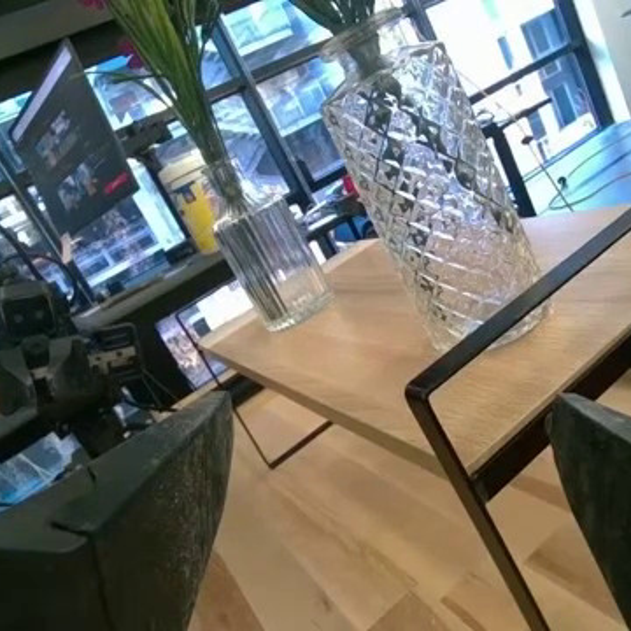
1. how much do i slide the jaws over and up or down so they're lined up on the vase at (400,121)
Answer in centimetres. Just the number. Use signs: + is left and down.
-1, -5
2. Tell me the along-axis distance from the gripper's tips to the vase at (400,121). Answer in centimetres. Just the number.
14
